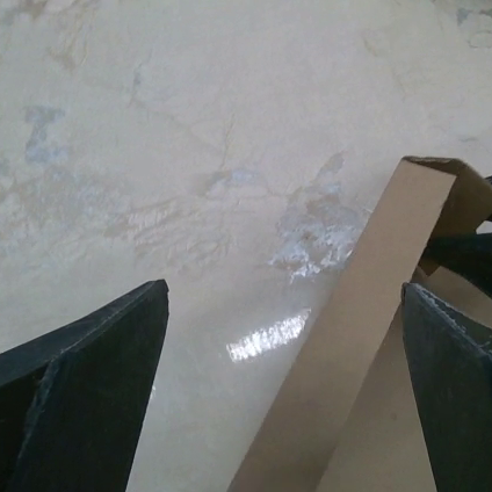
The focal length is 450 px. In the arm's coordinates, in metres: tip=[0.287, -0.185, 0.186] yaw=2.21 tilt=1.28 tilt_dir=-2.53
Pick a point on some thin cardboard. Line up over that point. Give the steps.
Thin cardboard: pixel (327, 454)
Going straight down, the gripper lands at: (265, 363)
Error right in the image ≈ 0.021 m
Error up in the image ≈ -0.051 m
Image right, in the arm's axes = (cos(yaw), sin(yaw)) = (cos(2.21), sin(2.21)) = (-0.597, 0.803)
Image up, in the arm's axes = (-sin(yaw), cos(yaw)) = (-0.803, -0.597)
Move = error right · image right + error up · image up = 0.021 · (-0.597, 0.803) + (-0.051) · (-0.803, -0.597) = (0.028, 0.047) m
New position = tip + move = (0.287, -0.185) + (0.028, 0.047) = (0.315, -0.138) m
Distance to move = √(0.028² + 0.047²) = 0.055 m
Already lined up (within 0.02 m)? 0.055 ≥ 0.02, so no
